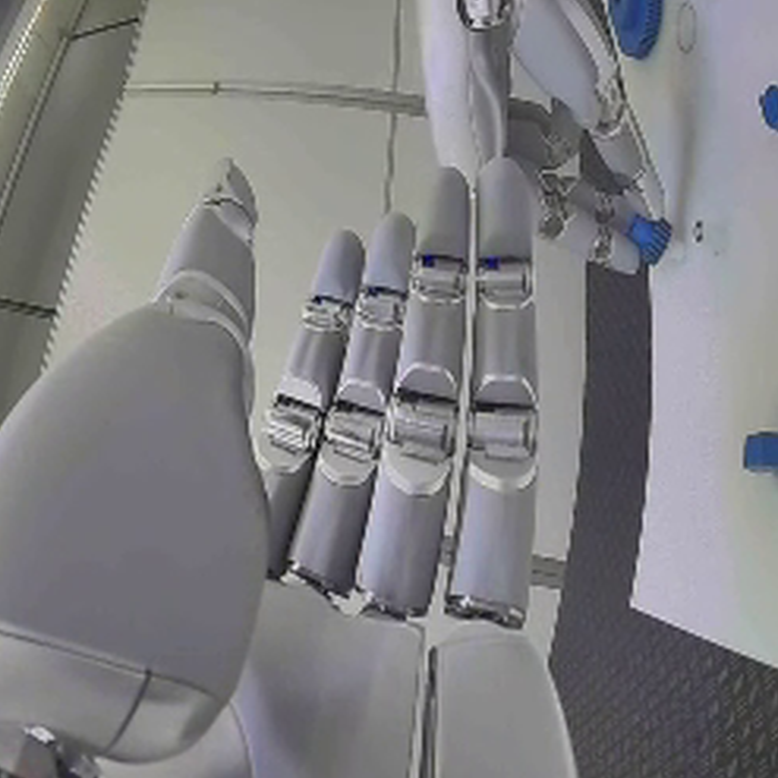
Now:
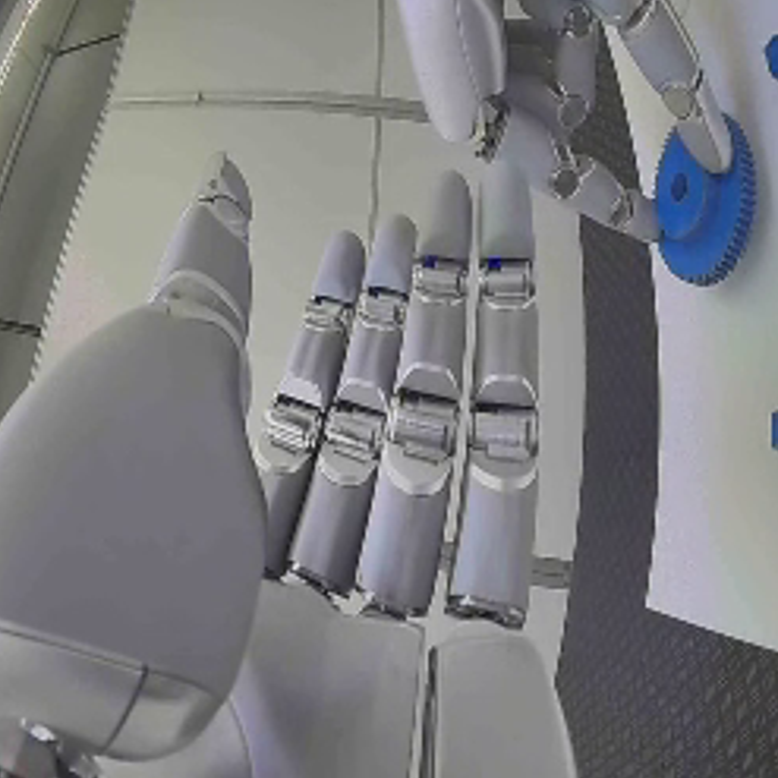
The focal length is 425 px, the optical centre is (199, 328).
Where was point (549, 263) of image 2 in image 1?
[557, 265]
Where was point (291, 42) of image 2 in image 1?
[307, 35]
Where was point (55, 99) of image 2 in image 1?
[70, 83]
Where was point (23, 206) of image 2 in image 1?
[37, 189]
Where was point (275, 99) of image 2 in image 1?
[290, 91]
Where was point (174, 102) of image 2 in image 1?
[190, 91]
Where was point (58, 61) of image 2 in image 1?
[73, 45]
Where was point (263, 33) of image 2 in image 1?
[279, 25]
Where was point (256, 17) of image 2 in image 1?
[273, 9]
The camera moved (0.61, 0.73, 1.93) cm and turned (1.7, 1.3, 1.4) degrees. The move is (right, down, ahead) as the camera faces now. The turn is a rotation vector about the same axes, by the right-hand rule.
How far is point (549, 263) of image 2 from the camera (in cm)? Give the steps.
Same point in image 1: (557, 265)
Lens distortion: too large to triangulate
Estimated depth ≈ 80.2 cm
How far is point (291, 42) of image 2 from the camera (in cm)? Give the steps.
Same point in image 1: (307, 35)
Lens distortion: too large to triangulate
Estimated depth ≈ 109.7 cm
